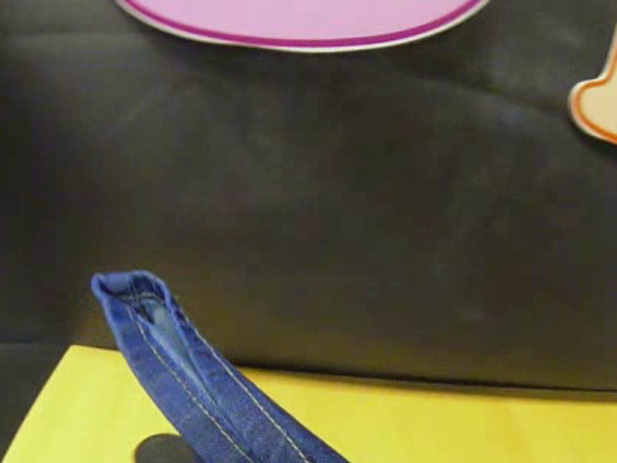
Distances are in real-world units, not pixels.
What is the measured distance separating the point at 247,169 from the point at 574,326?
35.7 cm

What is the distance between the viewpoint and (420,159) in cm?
33.9

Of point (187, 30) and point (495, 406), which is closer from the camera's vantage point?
point (187, 30)

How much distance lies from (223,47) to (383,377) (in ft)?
1.226

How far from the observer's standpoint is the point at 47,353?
1.407 feet

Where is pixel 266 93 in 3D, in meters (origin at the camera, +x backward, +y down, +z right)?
(-0.318, -0.108, -0.032)

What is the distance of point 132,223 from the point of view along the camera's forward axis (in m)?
0.364

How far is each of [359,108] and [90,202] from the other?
0.711ft

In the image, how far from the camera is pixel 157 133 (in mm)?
331

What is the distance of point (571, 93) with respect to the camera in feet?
1.019

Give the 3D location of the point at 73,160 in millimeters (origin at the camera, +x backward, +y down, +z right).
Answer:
(-337, -70, -182)

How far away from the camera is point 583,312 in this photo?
41.2 centimetres

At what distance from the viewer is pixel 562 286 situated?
1.296 feet

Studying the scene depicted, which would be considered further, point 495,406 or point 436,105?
point 495,406

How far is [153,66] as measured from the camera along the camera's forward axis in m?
0.306

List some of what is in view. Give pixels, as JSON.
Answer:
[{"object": "cuff", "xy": [133, 300]}, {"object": "dark round cable cap", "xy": [165, 456]}]

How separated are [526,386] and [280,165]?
38.5cm
